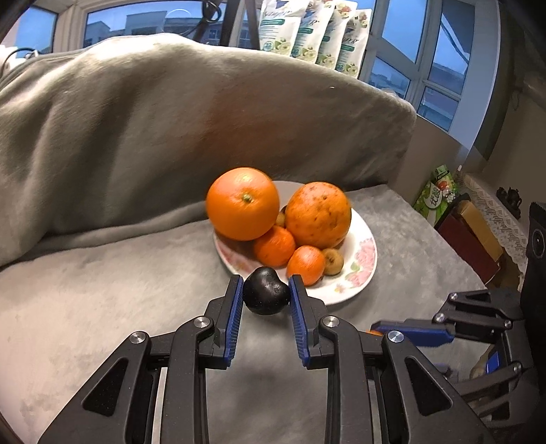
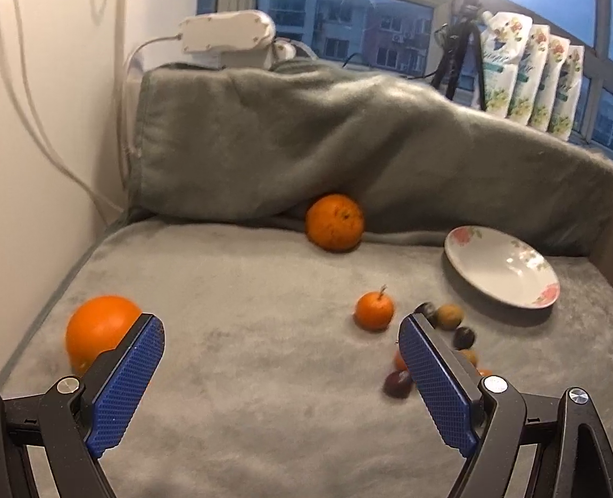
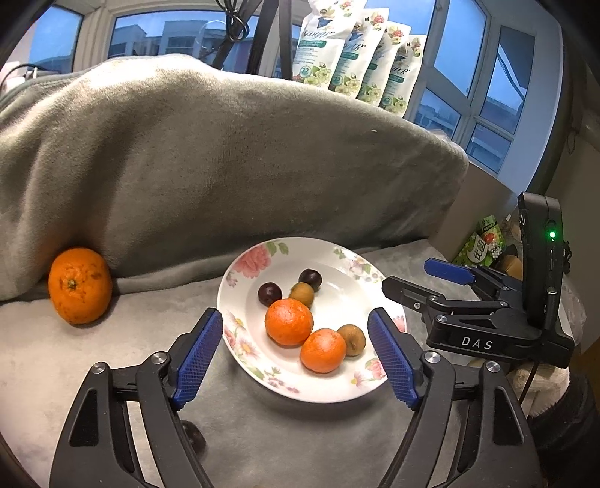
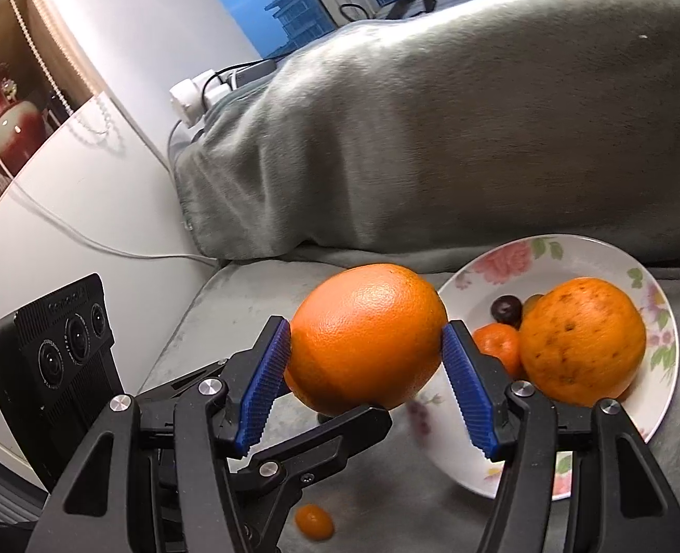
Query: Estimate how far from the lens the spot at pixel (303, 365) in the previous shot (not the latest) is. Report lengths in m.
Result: 0.177 m.
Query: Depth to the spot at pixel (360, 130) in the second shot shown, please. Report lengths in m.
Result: 0.361 m.
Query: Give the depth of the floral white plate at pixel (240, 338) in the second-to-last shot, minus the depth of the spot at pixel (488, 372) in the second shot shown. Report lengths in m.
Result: -0.095 m.
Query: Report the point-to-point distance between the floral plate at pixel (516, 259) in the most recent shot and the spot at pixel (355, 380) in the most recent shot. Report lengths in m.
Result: 0.163 m.
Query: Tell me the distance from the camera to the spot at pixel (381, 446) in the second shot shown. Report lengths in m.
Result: 0.201 m.
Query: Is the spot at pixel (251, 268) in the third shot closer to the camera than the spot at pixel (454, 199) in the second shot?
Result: Yes.
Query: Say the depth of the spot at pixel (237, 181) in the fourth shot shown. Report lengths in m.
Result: 0.327 m.
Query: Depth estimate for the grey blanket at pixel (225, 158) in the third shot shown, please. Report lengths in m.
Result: 0.158 m.
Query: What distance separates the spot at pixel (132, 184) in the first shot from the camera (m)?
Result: 0.184 m.
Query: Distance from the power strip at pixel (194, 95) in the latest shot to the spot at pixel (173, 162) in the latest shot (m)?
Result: 0.196 m.
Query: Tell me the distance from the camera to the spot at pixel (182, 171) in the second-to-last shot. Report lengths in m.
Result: 0.151 m.
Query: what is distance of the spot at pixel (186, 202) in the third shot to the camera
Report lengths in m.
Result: 0.169 m.
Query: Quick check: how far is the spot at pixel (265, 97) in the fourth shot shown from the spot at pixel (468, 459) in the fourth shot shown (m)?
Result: 0.307 m.
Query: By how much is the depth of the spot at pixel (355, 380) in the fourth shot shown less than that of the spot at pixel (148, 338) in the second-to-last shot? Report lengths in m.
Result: 0.047 m.
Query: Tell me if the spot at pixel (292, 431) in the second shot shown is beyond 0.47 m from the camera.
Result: No.
